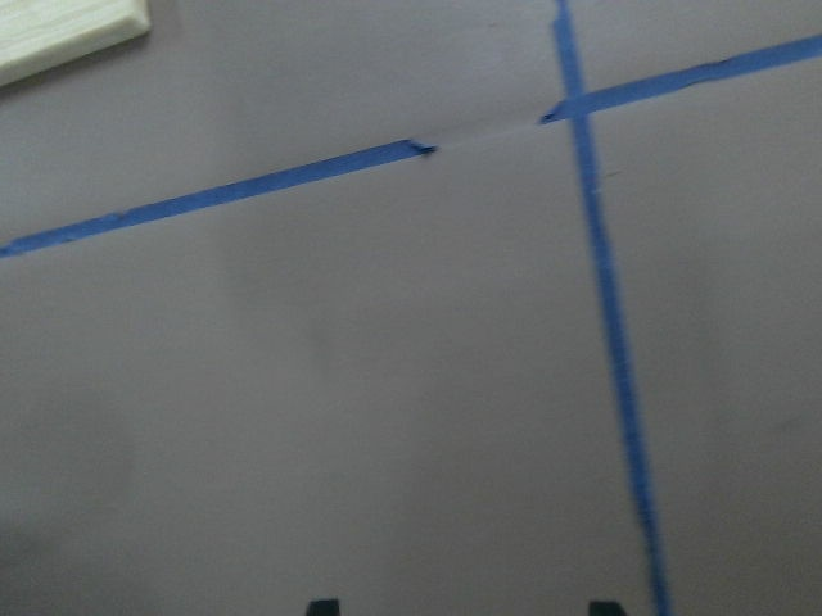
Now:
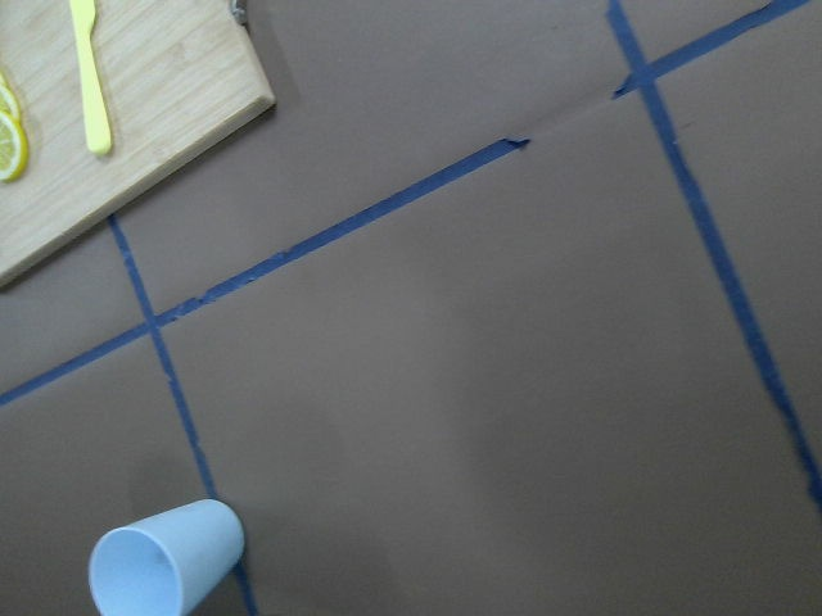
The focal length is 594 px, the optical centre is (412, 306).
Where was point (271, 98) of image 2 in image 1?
[145, 22]
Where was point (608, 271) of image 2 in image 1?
[490, 322]
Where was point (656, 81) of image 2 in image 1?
[590, 116]
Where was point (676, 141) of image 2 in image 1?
[596, 190]
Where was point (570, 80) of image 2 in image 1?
[496, 90]
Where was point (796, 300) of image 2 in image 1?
[688, 403]
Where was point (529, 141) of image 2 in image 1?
[435, 150]
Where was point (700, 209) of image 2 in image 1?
[606, 275]
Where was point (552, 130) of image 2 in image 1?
[463, 143]
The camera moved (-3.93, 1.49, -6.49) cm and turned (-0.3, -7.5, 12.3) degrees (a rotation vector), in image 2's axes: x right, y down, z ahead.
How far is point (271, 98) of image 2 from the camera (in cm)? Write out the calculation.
Match in image 1: (145, 22)
Lens distortion: small
With the camera's turn undone = (145, 22) rotated by (0.3, 7.5, -12.3) degrees = (182, 86)
Disparity in x = 182 - 271 = -89 px
Pixels from centre = 182 - 412 = -230 px
Depth = (focal length * move right - pixels from centre * move ahead) / disparity = (594 * (-3.93) - (-230) * (-6.49)) / (-89) = (-2334.42 - 1492.7) / (-89) = -3827.12 / (-89) = 43.0 cm
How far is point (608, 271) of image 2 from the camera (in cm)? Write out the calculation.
Match in image 1: (490, 322)
Lens distortion: small
With the camera's turn undone = (490, 322) rotated by (0.3, 7.5, -12.3) degrees = (572, 293)
Disparity in x = 572 - 608 = -36 px
Pixels from centre = 572 - 412 = 160 px
Depth = (focal length * move right - pixels from centre * move ahead) / disparity = (594 * (-3.93) - 160 * (-6.49)) / (-36) = (-2334.42 - (-1038.4)) / (-36) = -1296.02 / (-36) = 36.0 cm
